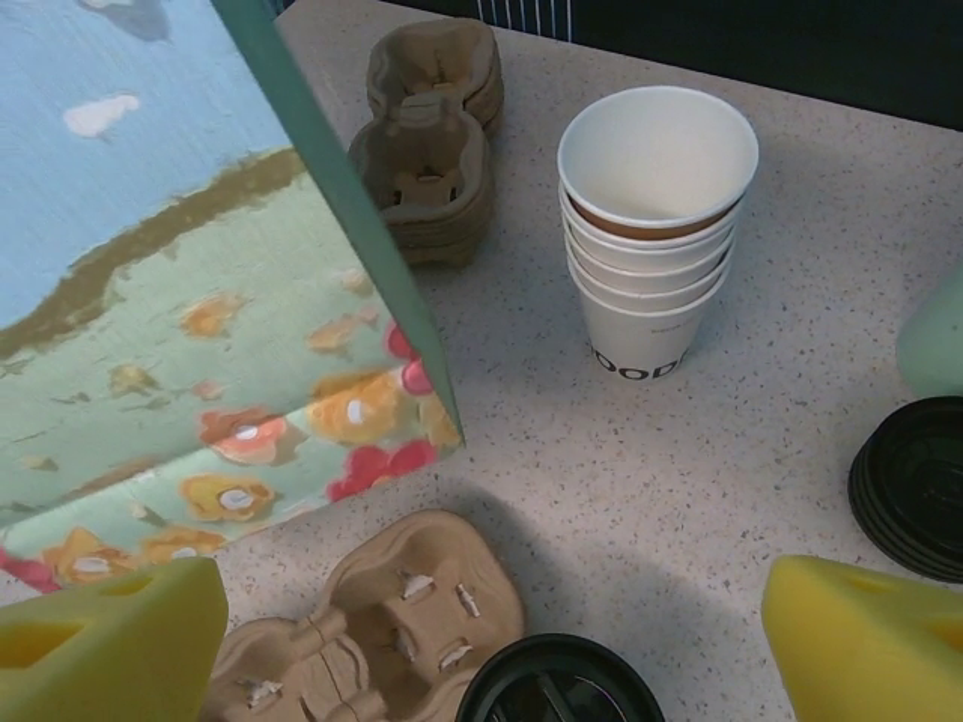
the black lid at (549, 677) L/R - right
camera depth of the black lid at (549, 677) - 24 cm
